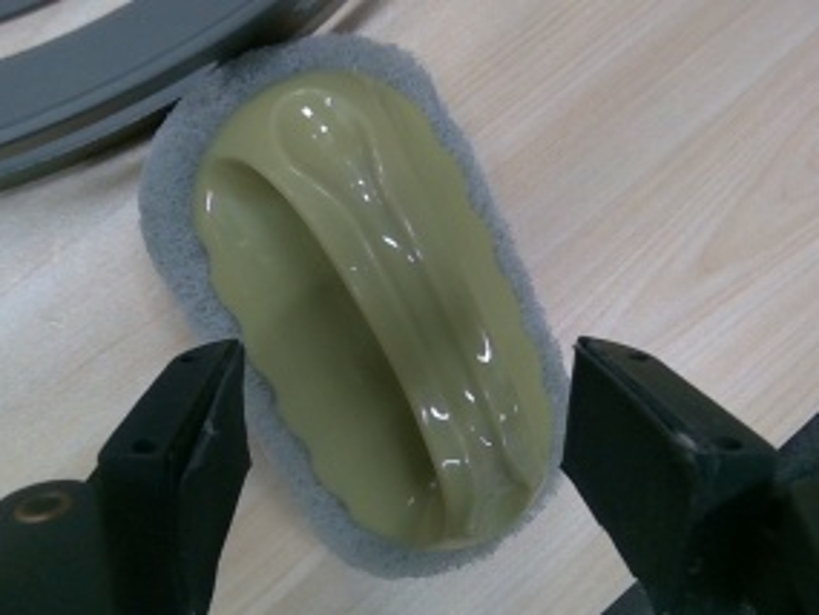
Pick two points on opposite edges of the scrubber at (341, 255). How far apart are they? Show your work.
True size ≈ 12.1 cm
Opposite edges: (231, 66), (504, 535)
Apparent size = sqrt((504 - 231)^2 + (535 - 66)^2) = 543 px
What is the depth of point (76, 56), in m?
0.145
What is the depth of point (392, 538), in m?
0.148
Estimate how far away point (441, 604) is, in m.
0.192
